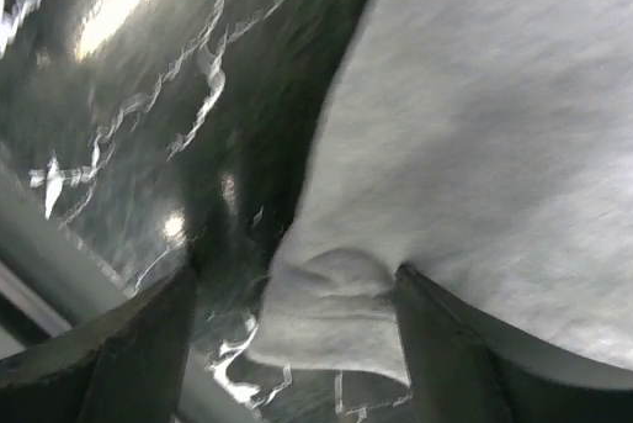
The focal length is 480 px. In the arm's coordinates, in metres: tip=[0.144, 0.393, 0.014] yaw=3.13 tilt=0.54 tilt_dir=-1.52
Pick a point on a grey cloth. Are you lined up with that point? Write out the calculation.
Grey cloth: at (503, 143)
Where the gripper would land: (292, 273)
Gap right in the image ≈ 0.061 m
Gap up in the image ≈ 0.041 m
Image right, in the arm's axes = (cos(yaw), sin(yaw)) = (cos(3.13), sin(3.13)) = (-1.000, 0.012)
Image up, in the arm's axes = (-sin(yaw), cos(yaw)) = (-0.012, -1.000)
Move = gap right * image right + gap up * image up = 0.061 * (-1.000, 0.012) + 0.041 * (-0.012, -1.000) = (-0.061, -0.040) m
New position = tip + move = (0.144, 0.393) + (-0.061, -0.040) = (0.083, 0.353) m
Length of the move = sqrt((-0.061)^2 + (-0.040)^2) = 0.073 m
Lined up (within 0.02 m)? 0.073 >= 0.02, so no
